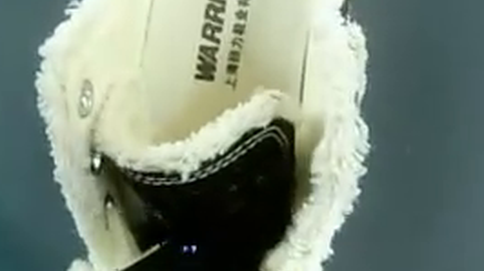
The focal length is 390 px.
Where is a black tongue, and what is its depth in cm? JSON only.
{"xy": [231, 210], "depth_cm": 10.5}
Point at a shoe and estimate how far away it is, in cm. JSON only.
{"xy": [202, 79], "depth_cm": 15.4}
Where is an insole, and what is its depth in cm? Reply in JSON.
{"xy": [226, 37], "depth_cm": 15.0}
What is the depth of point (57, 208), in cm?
20.7
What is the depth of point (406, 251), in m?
0.15
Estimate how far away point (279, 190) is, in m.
0.10
